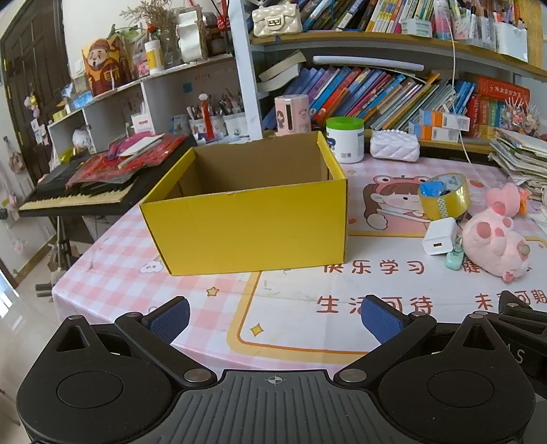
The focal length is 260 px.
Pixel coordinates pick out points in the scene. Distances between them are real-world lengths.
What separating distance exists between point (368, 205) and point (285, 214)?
0.21m

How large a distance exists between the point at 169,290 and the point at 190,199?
13.4 cm

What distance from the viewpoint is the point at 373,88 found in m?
0.64

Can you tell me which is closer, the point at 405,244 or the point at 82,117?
the point at 405,244

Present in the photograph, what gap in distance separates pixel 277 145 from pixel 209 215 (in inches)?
8.94

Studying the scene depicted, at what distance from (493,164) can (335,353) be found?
0.74 metres

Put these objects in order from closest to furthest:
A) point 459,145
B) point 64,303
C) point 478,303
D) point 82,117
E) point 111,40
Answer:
point 478,303 → point 64,303 → point 459,145 → point 111,40 → point 82,117

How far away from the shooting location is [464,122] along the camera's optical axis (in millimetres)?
555

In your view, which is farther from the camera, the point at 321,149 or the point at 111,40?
the point at 111,40

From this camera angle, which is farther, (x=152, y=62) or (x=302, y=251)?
(x=152, y=62)

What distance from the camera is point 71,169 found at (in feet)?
2.90

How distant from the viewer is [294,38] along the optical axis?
1.844ft

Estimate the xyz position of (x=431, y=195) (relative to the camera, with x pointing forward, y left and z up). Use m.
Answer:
(0.361, -0.246, 0.043)

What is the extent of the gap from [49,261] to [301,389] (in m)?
1.78

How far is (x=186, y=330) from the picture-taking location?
27.2 cm

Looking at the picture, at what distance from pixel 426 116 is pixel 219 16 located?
2.320 feet

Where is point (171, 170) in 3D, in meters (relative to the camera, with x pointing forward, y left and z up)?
(0.374, 0.153, 0.079)

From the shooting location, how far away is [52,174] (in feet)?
3.11

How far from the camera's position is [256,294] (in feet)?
1.01

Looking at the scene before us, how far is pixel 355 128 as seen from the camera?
1.842ft

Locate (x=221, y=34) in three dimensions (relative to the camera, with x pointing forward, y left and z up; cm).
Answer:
(67.1, 16.3, 59.1)

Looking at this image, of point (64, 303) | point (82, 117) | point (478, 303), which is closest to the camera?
point (478, 303)

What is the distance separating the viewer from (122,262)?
1.283 ft
